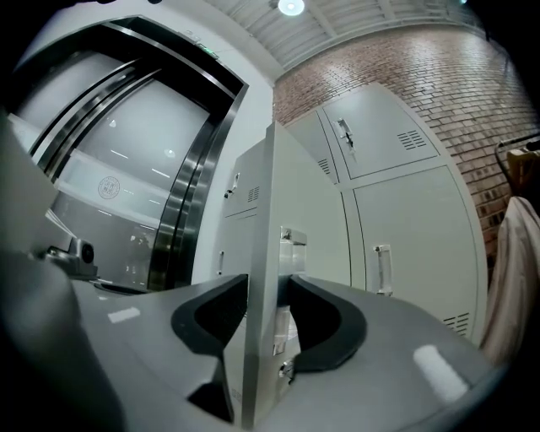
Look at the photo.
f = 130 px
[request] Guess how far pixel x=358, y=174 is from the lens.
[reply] Estimated at 28.8 cm.
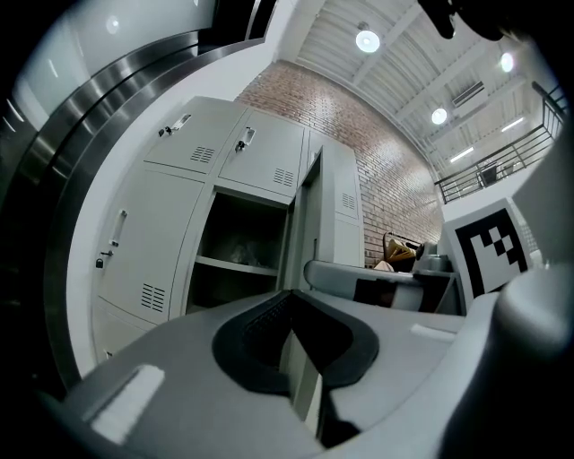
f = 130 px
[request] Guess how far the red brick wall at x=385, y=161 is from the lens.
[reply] Estimated at 172.4 cm.
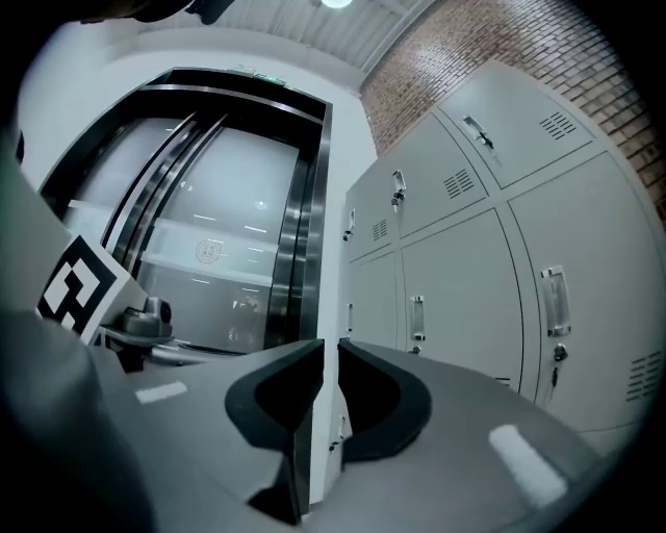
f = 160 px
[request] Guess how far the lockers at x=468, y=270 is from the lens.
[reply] Estimated at 26.2 cm.
